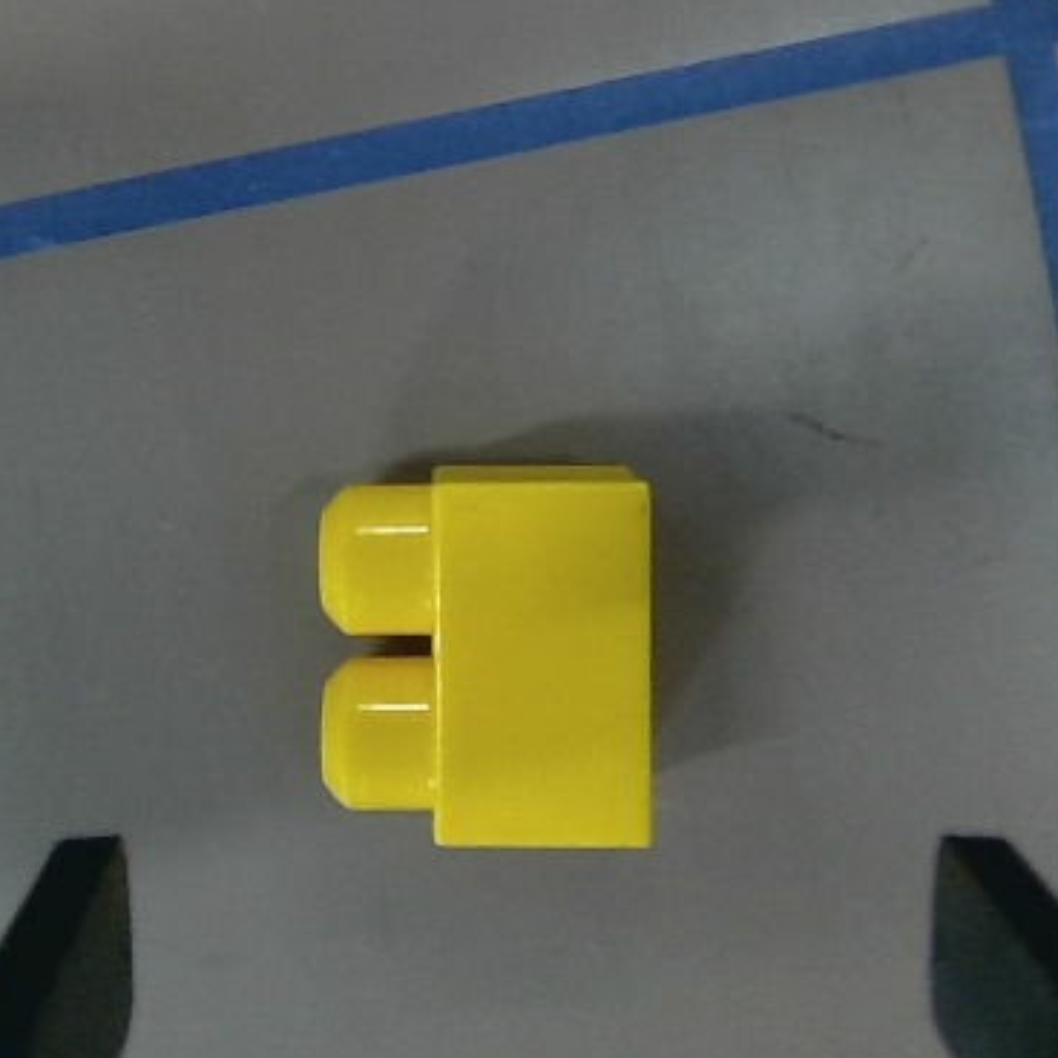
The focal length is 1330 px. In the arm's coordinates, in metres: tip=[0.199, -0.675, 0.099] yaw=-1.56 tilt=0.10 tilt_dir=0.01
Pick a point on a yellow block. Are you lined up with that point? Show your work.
Yellow block: pixel (510, 728)
Going straight down, the gripper lands at: (515, 722)
Gap right in the image ~ -0.001 m
Gap up in the image ~ -0.002 m
Image right, in the arm's axes = (cos(yaw), sin(yaw)) = (cos(-1.56), sin(-1.56)) = (0.011, -1.000)
Image up, in the arm's axes = (-sin(yaw), cos(yaw)) = (1.000, 0.011)
Move = gap right * image right + gap up * image up = -0.001 * (0.011, -1.000) + (-0.002) * (1.000, 0.011) = (-0.002, 0.001) m
Target = tip + move = (0.199, -0.675) + (-0.002, 0.001) = (0.197, -0.674) m
Length of the move = sqrt((-0.002)**2 + 0.001**2) = 0.002 m
Lined up (within 0.02 m)? 0.002 < 0.02, so yes
